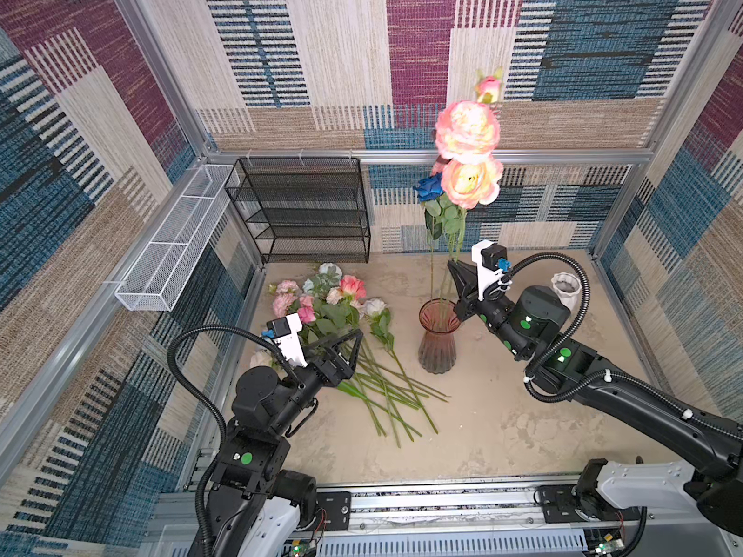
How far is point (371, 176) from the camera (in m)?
1.045
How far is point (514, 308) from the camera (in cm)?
50.8
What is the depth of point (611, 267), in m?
1.216
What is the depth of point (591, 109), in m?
0.909
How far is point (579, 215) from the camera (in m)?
1.182
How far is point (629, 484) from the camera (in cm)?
57.8
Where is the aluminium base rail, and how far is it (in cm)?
(494, 513), 74.1 cm
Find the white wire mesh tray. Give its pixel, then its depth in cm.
(188, 222), 83.4 cm
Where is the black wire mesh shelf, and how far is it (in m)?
(297, 210), 1.127 m
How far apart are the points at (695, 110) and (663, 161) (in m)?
0.137
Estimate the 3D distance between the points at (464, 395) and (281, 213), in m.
0.794
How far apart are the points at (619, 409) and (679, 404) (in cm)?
6.9
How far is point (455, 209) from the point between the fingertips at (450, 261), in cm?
16.2
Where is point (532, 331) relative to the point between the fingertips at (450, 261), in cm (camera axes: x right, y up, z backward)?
10.1, -10.9, 14.9
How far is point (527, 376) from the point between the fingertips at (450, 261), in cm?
24.4
